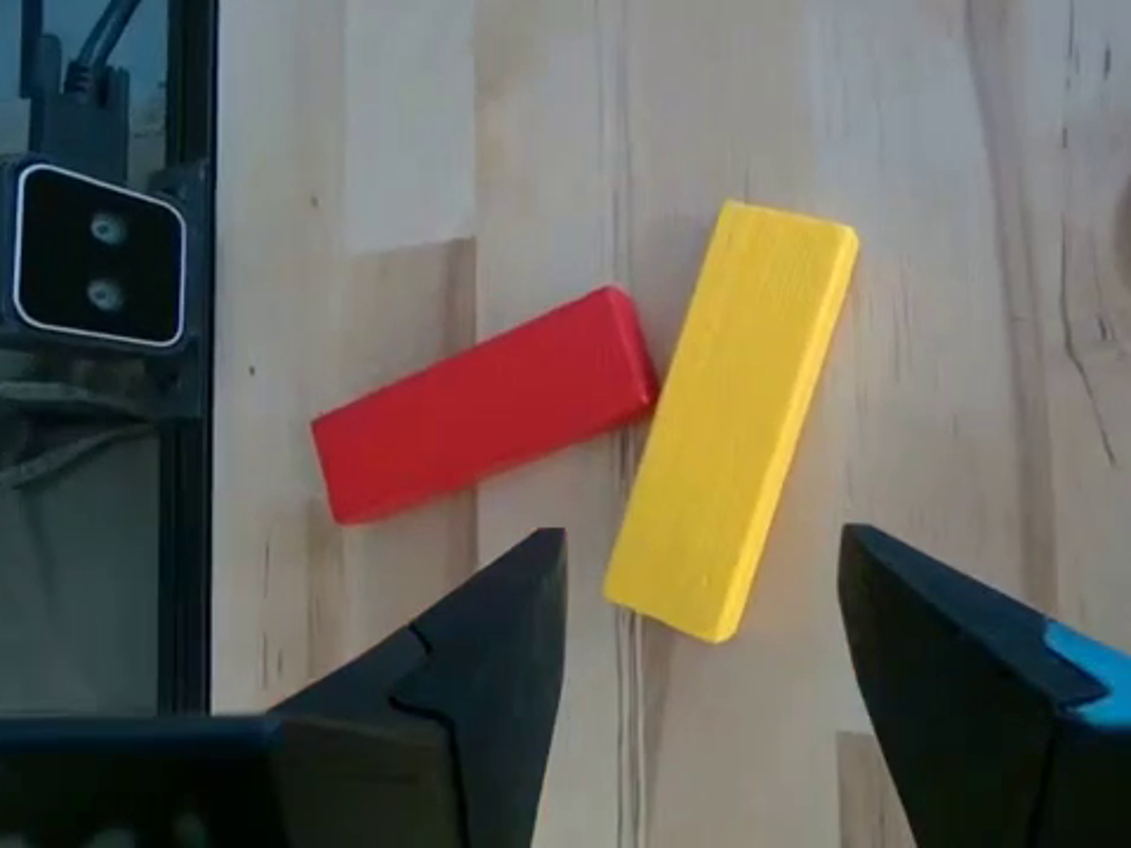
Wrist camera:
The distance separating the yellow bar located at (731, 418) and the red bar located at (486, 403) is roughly 6.0 centimeters.
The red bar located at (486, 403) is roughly 3.1 centimeters across.
